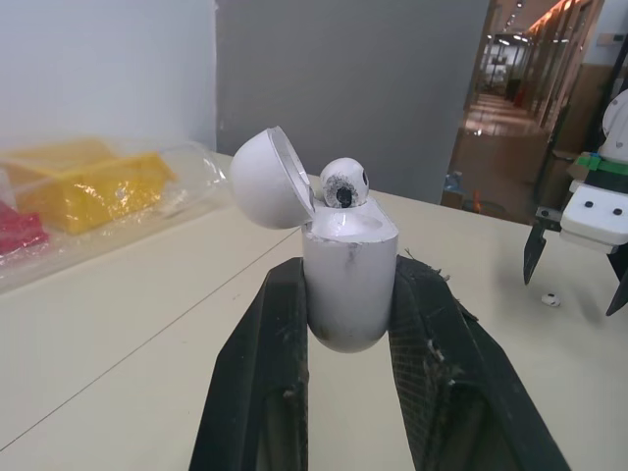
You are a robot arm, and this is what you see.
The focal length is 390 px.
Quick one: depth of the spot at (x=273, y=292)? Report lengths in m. 0.075
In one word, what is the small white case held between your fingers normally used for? Storage
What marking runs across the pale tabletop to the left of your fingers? A thin, straight dark line
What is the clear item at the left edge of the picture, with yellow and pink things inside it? It is a transparent plastic bag.
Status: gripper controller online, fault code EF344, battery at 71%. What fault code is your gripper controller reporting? The gripper controller is reporting fault code EF344.
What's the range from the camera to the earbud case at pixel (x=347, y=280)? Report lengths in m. 0.075
